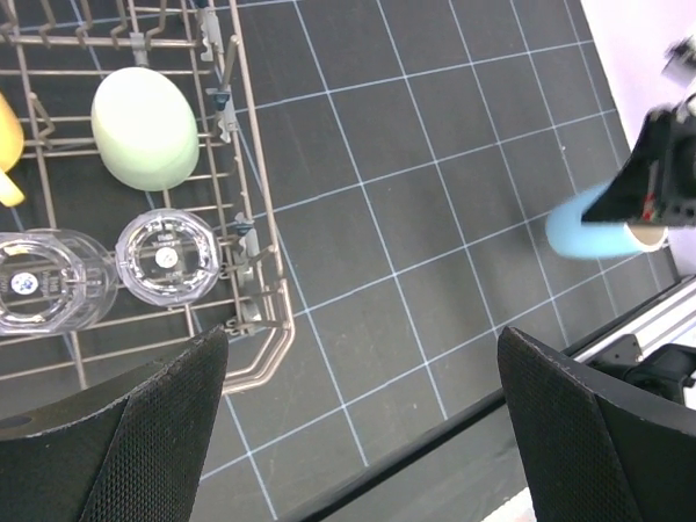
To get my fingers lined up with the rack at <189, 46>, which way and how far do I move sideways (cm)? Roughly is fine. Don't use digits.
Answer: sixteen centimetres to the left
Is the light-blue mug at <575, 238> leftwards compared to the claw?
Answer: no
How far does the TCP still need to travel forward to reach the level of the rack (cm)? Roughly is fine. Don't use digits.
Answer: thirty-six centimetres
